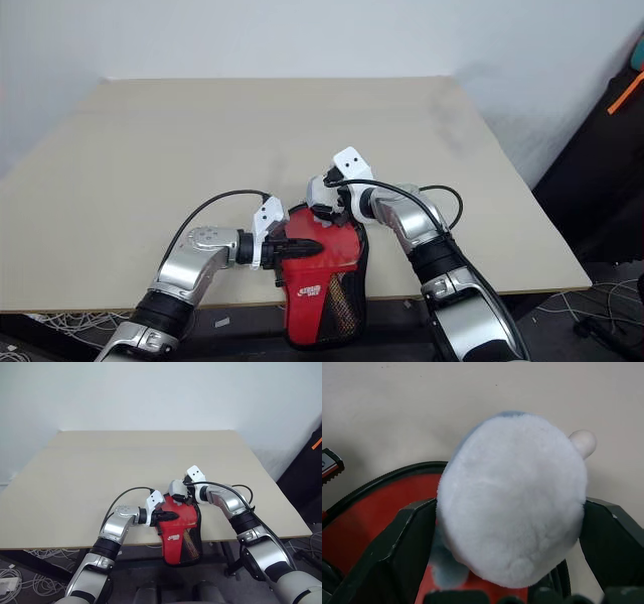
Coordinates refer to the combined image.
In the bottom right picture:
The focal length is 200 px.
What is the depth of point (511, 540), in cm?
7.7
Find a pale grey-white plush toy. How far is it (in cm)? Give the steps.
Location: (515, 498)
Edge pixels: (496, 583), (526, 413)
Size in the image = √((526 - 496)² + (583 - 413)²) = 173 px
True size ≈ 7.2 cm
Depth = focal length × true size / size in the image = 200 × 7.2 / 173 = 8.3 cm
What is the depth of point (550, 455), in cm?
8.4
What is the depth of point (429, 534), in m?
0.086
